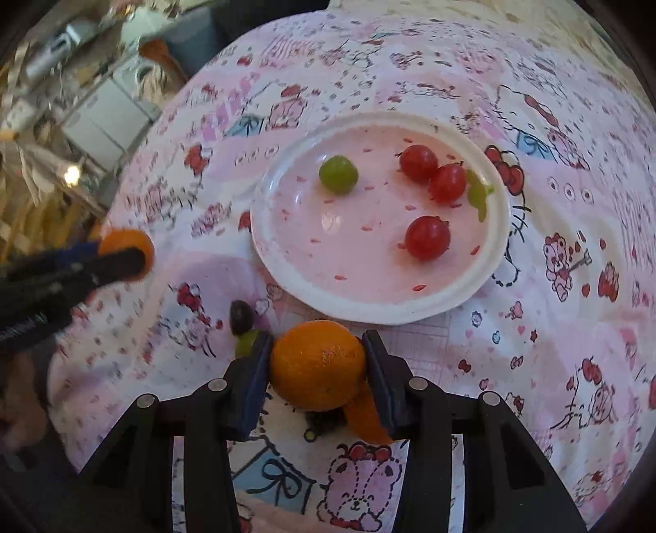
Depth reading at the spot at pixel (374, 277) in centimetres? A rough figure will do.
17 cm.
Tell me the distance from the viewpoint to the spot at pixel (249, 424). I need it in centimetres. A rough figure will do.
7 cm.
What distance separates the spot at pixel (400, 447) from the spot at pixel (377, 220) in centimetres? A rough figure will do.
16 cm.
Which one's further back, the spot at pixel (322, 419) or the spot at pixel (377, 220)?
The spot at pixel (377, 220).
